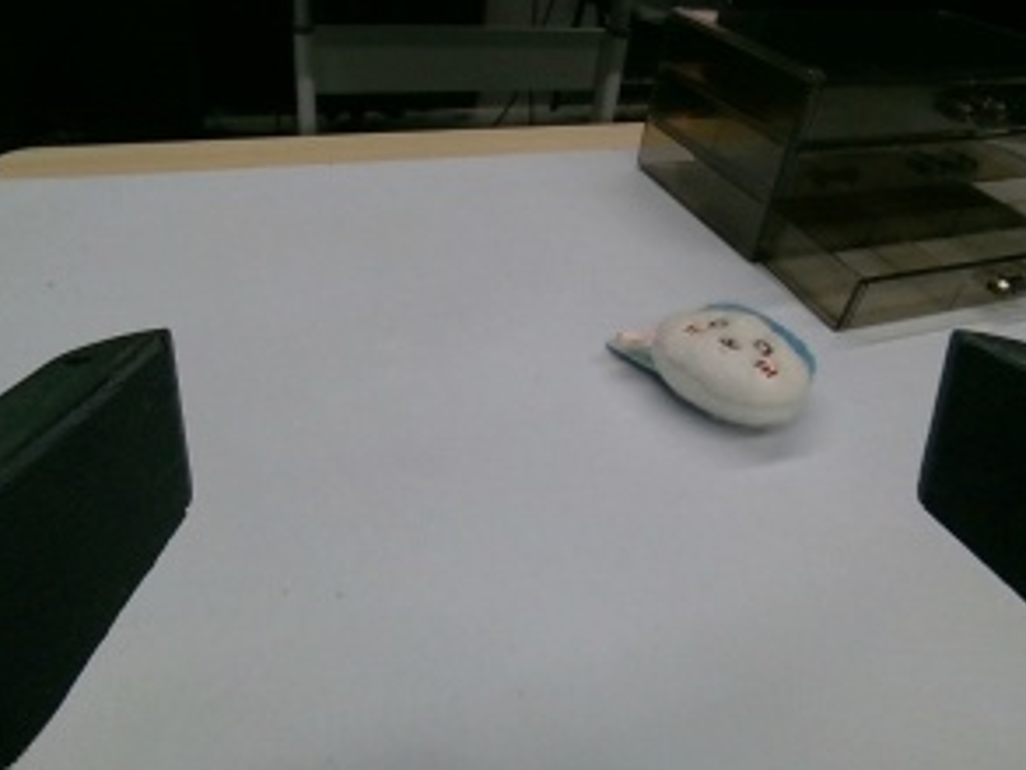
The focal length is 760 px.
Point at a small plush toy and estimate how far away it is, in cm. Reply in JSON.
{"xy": [723, 355], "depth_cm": 29.8}
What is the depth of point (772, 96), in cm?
39.3
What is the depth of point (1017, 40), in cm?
48.1
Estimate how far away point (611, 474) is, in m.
0.282
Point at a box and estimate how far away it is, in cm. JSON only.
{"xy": [863, 134], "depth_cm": 39.5}
